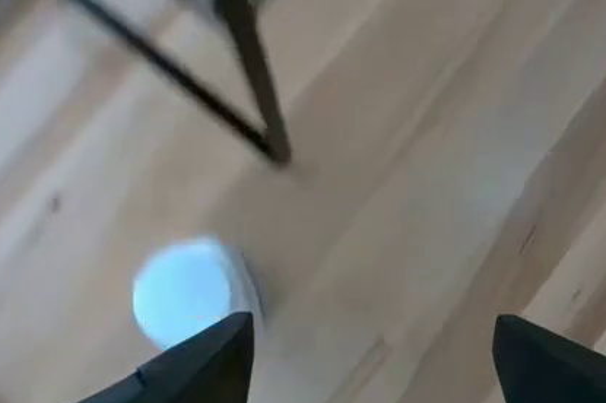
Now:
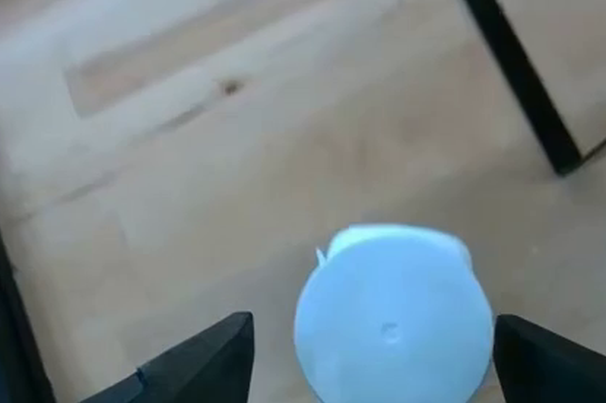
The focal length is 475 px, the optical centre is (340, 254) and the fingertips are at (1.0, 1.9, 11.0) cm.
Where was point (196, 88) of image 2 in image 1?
[34, 211]
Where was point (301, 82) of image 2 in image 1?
[106, 176]
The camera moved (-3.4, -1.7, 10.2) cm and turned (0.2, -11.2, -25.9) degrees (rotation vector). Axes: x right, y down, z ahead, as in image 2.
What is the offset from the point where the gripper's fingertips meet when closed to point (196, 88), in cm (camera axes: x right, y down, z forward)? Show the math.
Match in image 1: (34, 211)
Lens distortion: small
With the camera's turn undone = (34, 211) rotated by (-0.2, 11.2, 25.9) degrees = (192, 118)
Parallax in y = 118 - 88 = 30 px
Pixels from centre = 118 - 254 = -136 px
Depth = (focal length * move down - pixels from centre * move ahead) / parallax = (475 * (-1.7) - (-136) * 10.2) / 30 = (-807.5 - (-1387.2)) / 30 = 579.7 / 30 = 19.3 cm
Right of the camera = (x - centre x) * depth / focal length = (196 - 340) * 19.3 / 475 = -5.9 cm
Down from the camera = (y - centre y) * depth / focal length = (88 - 254) * 19.3 / 475 = -6.7 cm
Offset = (right, down, depth) - fingertips = (-5.9, -6.7, 19.3) - (1.0, 1.9, 11.0) = (-6.9, -8.6, 8.3) cm
Between the fingers? no
